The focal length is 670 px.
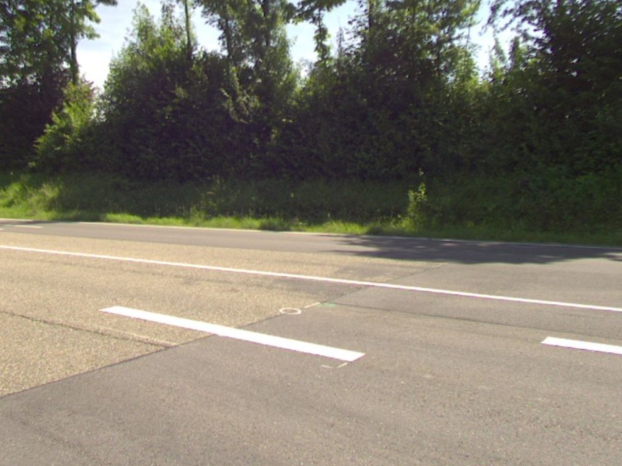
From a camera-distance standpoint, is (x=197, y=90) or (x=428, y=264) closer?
(x=428, y=264)

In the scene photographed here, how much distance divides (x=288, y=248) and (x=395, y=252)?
2028mm

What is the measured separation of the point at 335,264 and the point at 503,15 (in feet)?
41.7

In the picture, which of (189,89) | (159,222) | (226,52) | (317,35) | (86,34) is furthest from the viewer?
(86,34)

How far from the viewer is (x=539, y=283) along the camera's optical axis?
353 inches

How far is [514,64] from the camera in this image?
69.8 ft

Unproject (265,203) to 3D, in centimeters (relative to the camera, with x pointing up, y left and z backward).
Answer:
(96, 150, -2207)

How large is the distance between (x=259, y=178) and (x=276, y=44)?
5057 millimetres

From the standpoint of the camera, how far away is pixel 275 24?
24986 mm

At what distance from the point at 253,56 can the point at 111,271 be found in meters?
17.6

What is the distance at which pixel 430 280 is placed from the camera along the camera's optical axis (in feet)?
29.4

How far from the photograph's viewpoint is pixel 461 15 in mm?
21847

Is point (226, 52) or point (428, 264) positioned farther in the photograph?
point (226, 52)

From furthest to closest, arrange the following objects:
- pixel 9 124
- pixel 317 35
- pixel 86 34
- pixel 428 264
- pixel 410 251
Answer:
pixel 86 34 > pixel 9 124 > pixel 317 35 > pixel 410 251 > pixel 428 264

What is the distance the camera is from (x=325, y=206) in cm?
2068

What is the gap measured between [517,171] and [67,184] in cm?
1851

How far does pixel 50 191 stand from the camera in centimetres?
2796

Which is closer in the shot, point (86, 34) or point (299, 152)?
point (299, 152)

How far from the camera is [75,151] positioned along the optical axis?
29.2 meters

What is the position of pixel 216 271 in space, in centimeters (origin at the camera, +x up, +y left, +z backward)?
(-54, 137, -974)

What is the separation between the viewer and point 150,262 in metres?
10.6

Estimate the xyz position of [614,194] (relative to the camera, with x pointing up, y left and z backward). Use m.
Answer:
(0.94, -7.10, -17.32)

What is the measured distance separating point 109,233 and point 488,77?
11.9 meters
